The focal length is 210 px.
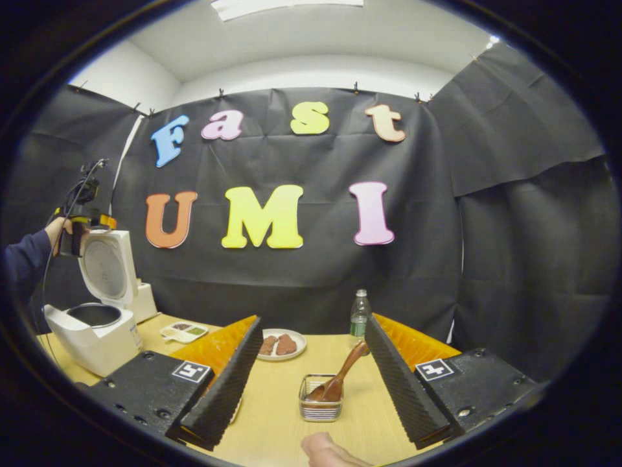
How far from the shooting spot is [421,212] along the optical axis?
82.7cm

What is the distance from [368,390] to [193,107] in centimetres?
161.6

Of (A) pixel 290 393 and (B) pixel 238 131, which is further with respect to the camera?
(B) pixel 238 131

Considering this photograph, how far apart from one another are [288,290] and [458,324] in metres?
0.831

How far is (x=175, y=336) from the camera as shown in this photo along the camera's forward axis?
51.0 cm

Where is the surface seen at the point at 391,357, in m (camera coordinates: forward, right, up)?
(0.086, 0.043, -0.074)

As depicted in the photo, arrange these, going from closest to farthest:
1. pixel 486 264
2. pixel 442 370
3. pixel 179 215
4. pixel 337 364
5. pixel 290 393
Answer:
1. pixel 442 370
2. pixel 290 393
3. pixel 337 364
4. pixel 486 264
5. pixel 179 215

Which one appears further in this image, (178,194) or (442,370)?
(178,194)

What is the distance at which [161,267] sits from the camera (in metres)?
0.776

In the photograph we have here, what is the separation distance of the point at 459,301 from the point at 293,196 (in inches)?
37.55

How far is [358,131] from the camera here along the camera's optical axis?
0.902 m

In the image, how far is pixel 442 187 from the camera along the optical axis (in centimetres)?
83.4

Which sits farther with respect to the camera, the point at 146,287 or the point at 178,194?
the point at 178,194

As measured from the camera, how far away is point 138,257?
28.59 inches

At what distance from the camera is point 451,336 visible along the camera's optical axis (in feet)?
2.433

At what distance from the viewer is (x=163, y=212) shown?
0.799 m

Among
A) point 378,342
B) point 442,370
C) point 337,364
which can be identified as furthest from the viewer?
point 337,364

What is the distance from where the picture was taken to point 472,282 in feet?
2.245

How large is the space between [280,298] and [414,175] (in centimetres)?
86.1

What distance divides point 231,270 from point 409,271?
74.9 cm

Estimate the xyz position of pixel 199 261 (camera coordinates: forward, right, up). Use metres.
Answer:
(0.807, -0.487, -0.138)

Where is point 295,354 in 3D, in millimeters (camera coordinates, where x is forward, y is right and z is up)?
(503, -46, -395)

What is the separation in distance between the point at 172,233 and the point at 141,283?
30.9cm
